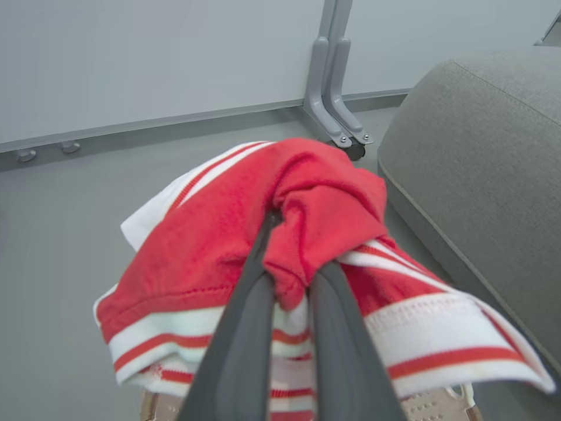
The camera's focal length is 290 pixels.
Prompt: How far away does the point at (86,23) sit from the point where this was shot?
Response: 45.5 cm

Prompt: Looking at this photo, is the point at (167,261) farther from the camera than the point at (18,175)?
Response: no

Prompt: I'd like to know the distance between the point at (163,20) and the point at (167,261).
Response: 56.7 cm

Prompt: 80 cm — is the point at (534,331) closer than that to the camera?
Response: yes

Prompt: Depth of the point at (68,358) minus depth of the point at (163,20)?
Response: -10.4 cm

